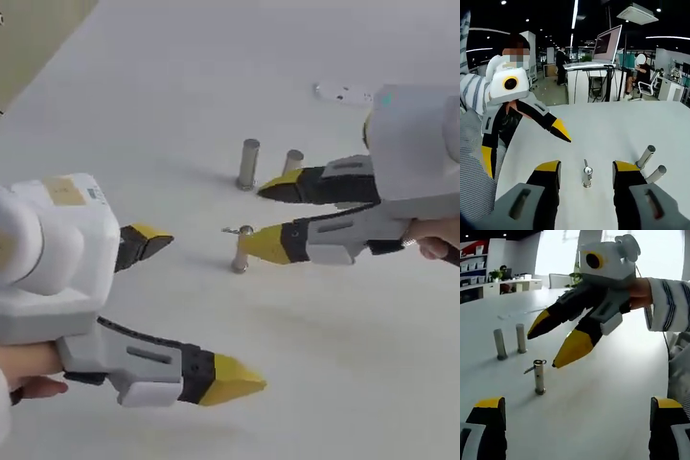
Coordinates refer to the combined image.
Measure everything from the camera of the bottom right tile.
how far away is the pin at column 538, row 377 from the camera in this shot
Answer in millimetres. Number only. 176
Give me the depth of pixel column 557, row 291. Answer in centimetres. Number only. 116.9
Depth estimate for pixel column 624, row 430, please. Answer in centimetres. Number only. 15.2
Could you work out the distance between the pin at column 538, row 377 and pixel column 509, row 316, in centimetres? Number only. 39.6
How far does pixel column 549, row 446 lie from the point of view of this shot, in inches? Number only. 4.8
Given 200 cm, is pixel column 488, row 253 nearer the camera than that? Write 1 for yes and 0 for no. 0
